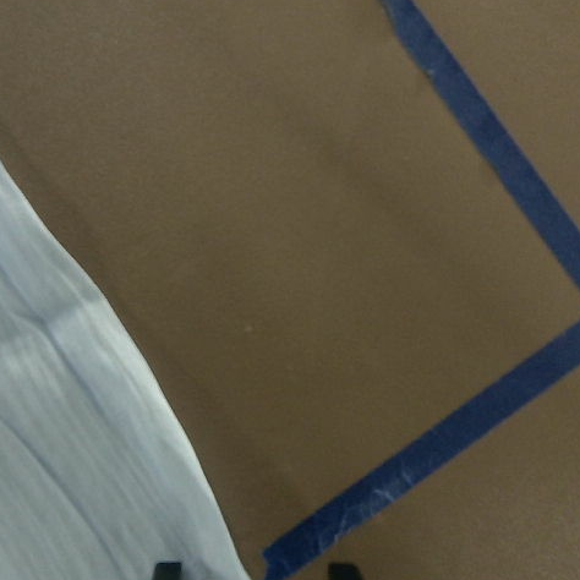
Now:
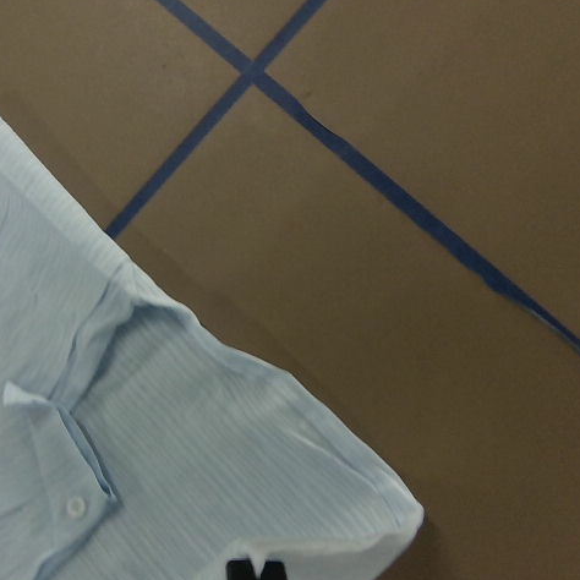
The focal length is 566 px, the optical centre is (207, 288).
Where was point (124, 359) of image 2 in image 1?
out of view
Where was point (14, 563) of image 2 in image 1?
out of view
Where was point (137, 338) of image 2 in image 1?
out of view
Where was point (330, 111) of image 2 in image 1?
out of view
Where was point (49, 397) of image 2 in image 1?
out of view
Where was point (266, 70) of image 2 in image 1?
out of view
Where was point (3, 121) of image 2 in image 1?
out of view
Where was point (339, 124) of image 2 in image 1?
out of view
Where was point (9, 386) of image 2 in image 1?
out of view
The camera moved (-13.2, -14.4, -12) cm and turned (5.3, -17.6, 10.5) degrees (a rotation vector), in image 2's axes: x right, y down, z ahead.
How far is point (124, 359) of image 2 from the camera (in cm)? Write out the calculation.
Same point in image 1: out of view, so can't triangulate
Estimated depth ≈ 35.7 cm
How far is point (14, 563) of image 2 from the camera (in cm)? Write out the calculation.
Same point in image 1: out of view, so can't triangulate
Estimated depth ≈ 36.6 cm
